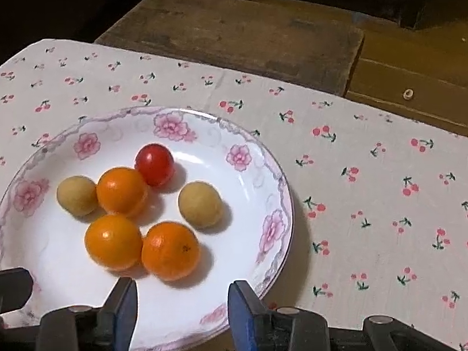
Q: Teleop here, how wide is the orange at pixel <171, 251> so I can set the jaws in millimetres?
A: About 32 mm.
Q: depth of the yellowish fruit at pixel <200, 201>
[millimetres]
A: About 259 mm.
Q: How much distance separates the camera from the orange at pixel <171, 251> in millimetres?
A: About 235 mm.
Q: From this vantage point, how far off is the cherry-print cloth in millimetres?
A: About 252 mm.
